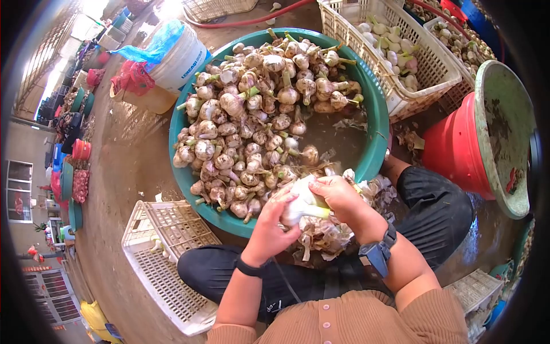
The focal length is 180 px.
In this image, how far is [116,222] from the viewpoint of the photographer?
104.0 centimetres

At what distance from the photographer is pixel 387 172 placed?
46.7 cm

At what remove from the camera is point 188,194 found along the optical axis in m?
0.55

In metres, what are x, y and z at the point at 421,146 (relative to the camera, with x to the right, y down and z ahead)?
(0.589, -0.110, 0.504)

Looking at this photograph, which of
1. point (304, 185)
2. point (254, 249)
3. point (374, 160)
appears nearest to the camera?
point (254, 249)

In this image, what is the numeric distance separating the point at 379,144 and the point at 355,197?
9.11 inches

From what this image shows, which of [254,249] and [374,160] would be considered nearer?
[254,249]

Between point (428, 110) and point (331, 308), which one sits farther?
point (428, 110)

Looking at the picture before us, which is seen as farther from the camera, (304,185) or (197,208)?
(197,208)

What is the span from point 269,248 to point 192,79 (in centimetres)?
68.3

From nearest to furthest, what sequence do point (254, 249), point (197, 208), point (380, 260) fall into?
point (380, 260), point (254, 249), point (197, 208)

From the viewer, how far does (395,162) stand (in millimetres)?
447

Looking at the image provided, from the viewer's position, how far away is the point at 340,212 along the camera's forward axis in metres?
0.29

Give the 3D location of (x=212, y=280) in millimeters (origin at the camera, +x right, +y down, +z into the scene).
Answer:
(-148, 263, 361)

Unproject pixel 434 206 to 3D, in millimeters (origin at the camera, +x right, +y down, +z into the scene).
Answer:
(357, 72, 256)

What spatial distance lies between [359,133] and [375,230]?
329 mm

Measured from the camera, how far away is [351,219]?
0.28 m

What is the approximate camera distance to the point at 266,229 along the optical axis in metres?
0.29

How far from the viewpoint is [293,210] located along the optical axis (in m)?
0.30

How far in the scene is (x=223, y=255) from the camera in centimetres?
40.9

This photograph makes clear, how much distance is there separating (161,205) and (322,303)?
65.4cm

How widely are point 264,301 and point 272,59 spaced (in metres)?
0.63

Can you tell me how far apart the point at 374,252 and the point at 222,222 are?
1.373 feet
